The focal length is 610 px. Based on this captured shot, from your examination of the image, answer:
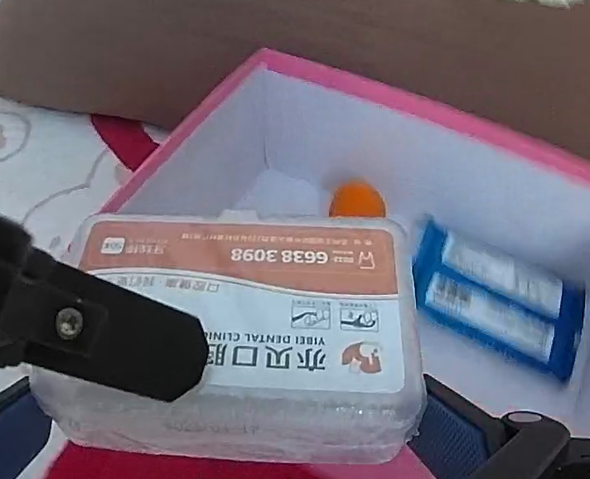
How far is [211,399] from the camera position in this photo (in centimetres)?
10.4

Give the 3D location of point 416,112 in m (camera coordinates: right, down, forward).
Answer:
(0.076, -0.078, 0.374)

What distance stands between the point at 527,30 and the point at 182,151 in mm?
213

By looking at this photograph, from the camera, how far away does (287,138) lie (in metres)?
0.43

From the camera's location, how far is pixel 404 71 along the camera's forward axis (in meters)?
0.37

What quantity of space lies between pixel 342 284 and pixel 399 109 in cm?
28.5

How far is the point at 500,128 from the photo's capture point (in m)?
0.36

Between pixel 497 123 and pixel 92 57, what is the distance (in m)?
0.31

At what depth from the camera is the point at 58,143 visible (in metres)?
0.48

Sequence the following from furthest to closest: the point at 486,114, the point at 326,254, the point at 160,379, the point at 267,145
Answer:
the point at 267,145 > the point at 486,114 > the point at 326,254 > the point at 160,379

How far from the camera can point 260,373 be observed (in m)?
0.10

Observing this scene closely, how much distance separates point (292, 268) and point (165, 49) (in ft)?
1.20

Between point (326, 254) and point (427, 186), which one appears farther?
point (427, 186)

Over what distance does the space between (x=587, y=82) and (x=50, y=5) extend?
40.9 cm

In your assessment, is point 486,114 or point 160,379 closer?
point 160,379

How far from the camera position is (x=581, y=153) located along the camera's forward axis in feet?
1.12

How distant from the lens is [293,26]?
39.0cm

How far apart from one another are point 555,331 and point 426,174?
0.437 ft

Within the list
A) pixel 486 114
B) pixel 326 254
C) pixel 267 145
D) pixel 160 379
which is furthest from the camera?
pixel 267 145

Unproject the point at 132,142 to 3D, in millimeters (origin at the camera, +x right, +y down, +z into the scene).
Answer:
(-130, -79, 486)

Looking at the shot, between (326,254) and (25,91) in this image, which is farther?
(25,91)

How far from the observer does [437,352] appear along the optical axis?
36.9 centimetres

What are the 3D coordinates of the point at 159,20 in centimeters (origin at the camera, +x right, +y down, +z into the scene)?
(-9.7, -16.2, 42.8)
